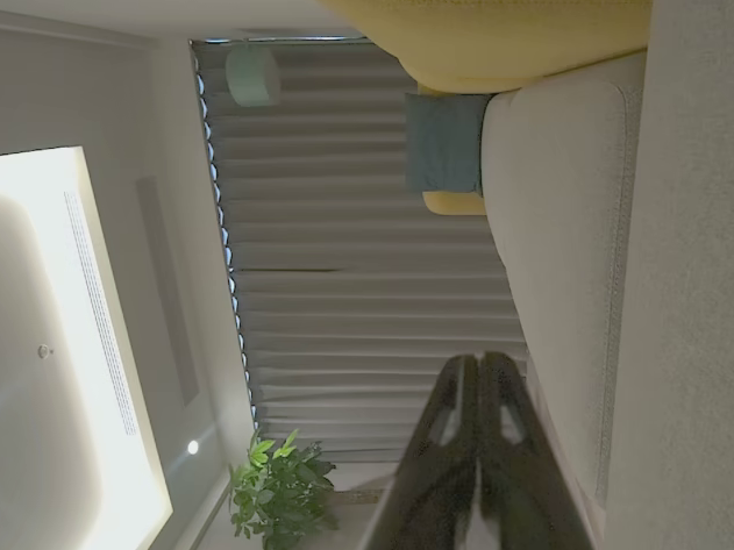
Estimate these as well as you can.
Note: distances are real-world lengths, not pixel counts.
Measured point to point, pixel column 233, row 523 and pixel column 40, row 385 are 154.6 cm apart.
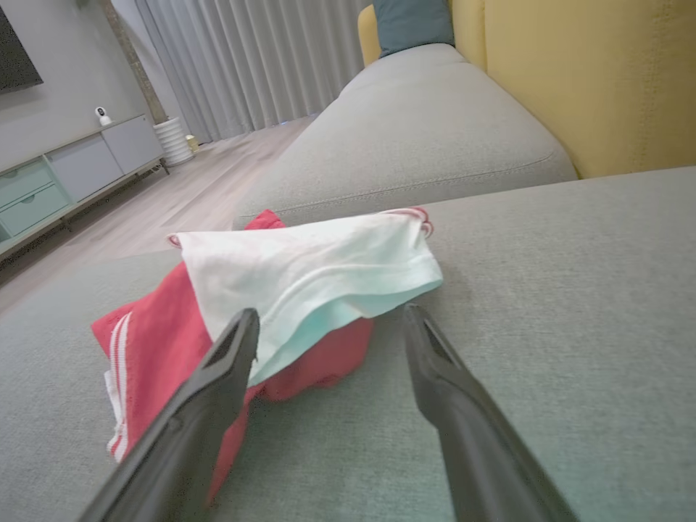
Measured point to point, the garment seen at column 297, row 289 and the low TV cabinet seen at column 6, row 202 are 246.6 cm apart.
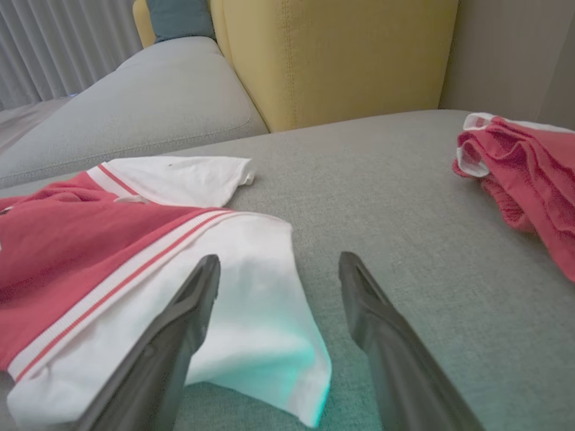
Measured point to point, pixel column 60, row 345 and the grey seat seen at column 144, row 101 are 64.5 cm apart.
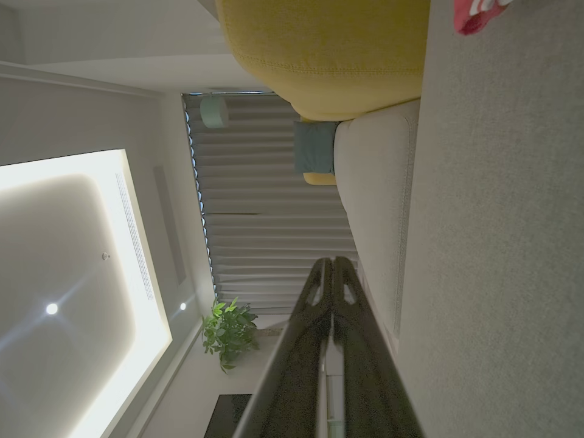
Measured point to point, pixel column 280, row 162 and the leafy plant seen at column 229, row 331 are 212.8 cm apart.
